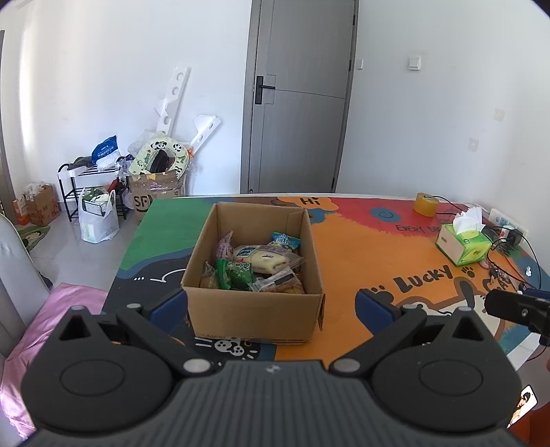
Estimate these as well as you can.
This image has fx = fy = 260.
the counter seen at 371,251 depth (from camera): 512 millimeters.
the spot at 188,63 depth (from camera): 1541 millimeters.
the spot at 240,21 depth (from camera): 1432 millimeters.
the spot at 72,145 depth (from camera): 1637 millimeters.
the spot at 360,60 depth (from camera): 1601 millimeters.
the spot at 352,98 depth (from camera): 1833 millimeters.
